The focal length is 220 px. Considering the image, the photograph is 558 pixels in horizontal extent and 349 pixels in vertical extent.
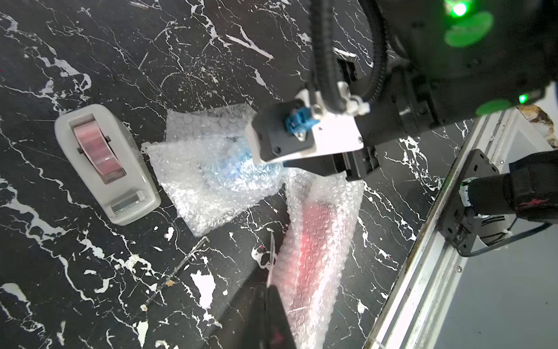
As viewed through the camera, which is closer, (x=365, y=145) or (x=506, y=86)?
(x=506, y=86)

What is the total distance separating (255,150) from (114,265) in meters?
0.216

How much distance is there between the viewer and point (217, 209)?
0.912 feet

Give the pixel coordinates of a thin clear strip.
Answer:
(271,264)

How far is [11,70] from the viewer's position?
0.774 feet

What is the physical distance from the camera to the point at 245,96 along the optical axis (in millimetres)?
327

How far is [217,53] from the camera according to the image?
327mm

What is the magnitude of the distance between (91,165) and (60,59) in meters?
0.159

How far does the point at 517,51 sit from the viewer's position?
0.337 ft

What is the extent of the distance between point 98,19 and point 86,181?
8.67 inches

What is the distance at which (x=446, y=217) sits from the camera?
1.297 ft

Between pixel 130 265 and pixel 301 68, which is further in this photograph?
pixel 301 68

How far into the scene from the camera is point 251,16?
36.0cm

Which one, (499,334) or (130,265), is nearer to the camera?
(130,265)

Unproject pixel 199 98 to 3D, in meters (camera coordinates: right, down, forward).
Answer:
(-0.113, -0.101, 0.303)

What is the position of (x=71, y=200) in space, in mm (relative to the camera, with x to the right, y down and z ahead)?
(-234, 28, 231)

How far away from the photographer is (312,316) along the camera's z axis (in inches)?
9.64

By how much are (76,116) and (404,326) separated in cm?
48.9

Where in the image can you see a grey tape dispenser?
(107, 163)
